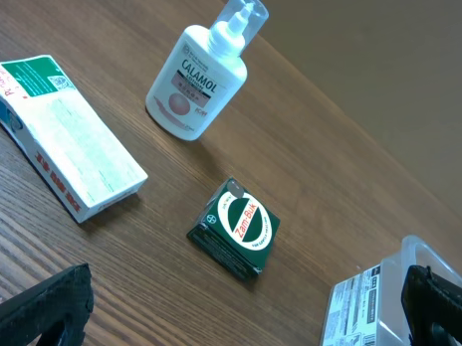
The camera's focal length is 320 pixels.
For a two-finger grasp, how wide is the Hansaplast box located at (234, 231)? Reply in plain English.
Approximately 6 centimetres.
